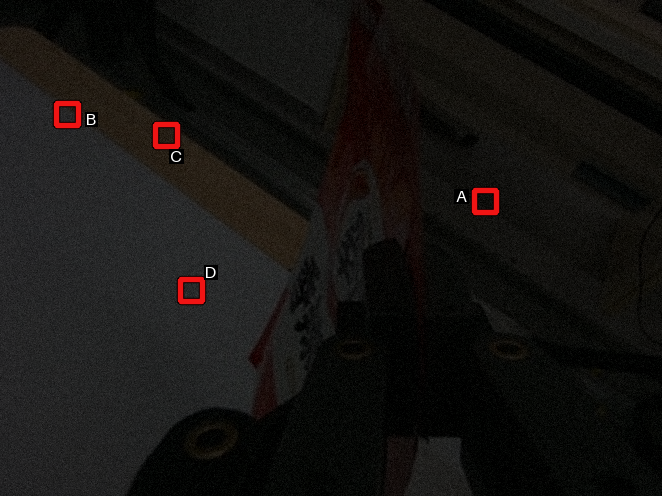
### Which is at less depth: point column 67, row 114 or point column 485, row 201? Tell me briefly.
Going with point column 67, row 114.

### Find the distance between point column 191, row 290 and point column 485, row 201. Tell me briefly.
About 140.9 centimetres apart.

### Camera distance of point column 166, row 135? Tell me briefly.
58.1 centimetres from the camera.

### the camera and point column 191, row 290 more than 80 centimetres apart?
no

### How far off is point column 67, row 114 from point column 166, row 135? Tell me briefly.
Somewhere around 10.6 centimetres.

